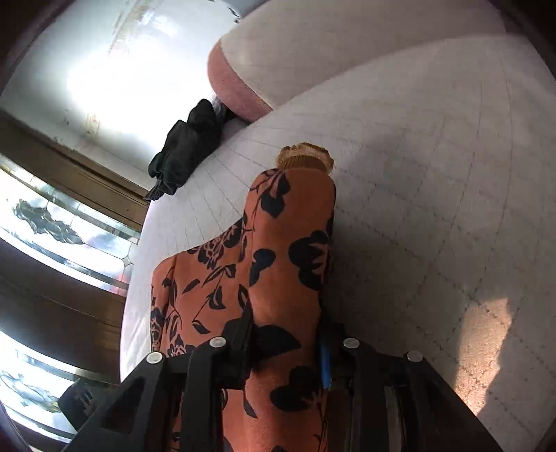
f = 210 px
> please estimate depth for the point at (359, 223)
~14.1 cm
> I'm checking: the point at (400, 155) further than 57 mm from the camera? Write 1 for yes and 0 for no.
1
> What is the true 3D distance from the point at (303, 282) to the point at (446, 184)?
~11.5 cm
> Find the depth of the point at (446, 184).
~10.7 cm
